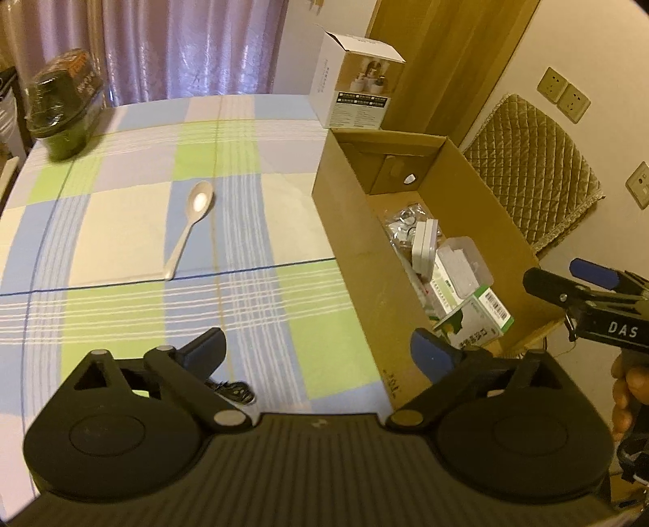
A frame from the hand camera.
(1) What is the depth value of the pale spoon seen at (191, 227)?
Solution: About 389 millimetres.
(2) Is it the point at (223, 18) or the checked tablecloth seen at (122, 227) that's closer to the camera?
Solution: The checked tablecloth seen at (122, 227).
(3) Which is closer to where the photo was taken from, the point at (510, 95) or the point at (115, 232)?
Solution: The point at (115, 232).
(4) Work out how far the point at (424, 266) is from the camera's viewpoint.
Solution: About 367 millimetres.
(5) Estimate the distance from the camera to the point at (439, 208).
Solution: About 488 millimetres.
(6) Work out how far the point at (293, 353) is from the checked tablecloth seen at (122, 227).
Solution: About 293 millimetres.
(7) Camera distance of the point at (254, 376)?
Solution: About 304 millimetres.
